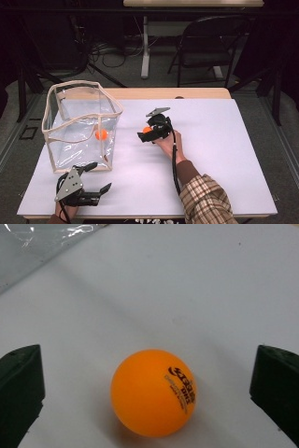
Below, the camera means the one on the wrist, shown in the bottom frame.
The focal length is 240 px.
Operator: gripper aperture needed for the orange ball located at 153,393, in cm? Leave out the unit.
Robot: 3.8
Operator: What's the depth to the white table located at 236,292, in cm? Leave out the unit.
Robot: 16.7
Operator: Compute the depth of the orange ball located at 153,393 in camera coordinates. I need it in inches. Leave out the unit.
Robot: 3.8
